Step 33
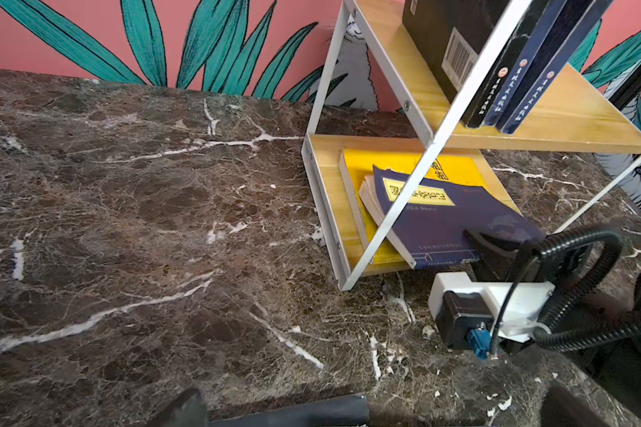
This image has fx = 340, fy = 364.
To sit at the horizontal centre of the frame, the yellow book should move left.
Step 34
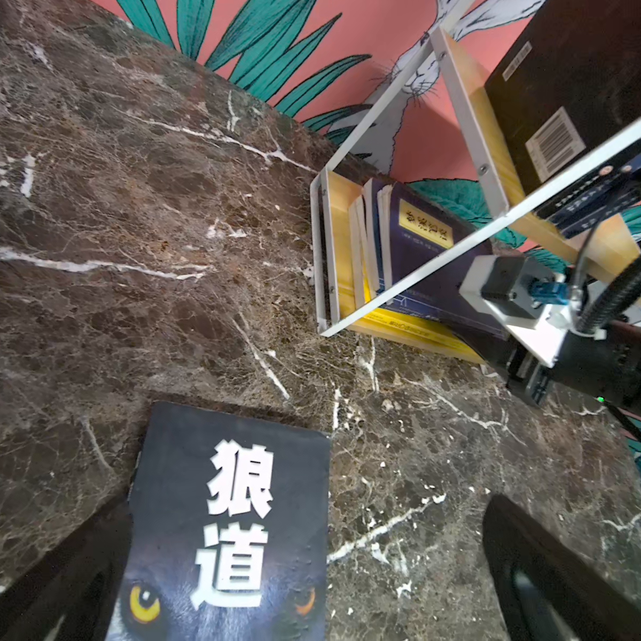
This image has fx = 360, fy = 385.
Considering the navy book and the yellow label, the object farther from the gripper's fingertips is the yellow label.
